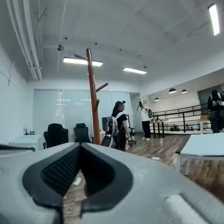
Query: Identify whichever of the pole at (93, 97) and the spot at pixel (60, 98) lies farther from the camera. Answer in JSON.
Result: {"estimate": "spot at pixel (60, 98)"}
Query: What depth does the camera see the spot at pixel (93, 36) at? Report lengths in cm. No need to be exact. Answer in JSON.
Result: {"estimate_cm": 229}
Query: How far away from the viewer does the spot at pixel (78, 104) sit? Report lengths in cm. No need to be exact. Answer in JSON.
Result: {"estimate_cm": 332}
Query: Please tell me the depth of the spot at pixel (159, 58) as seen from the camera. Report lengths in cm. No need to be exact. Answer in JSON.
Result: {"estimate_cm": 419}
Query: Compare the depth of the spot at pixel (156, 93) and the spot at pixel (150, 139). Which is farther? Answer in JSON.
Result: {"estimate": "spot at pixel (156, 93)"}
